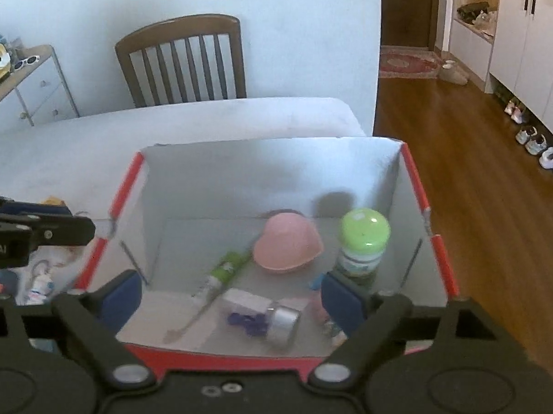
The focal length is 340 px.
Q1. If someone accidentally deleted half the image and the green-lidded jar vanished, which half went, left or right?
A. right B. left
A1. A

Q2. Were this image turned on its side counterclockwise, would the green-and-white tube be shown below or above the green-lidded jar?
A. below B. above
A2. A

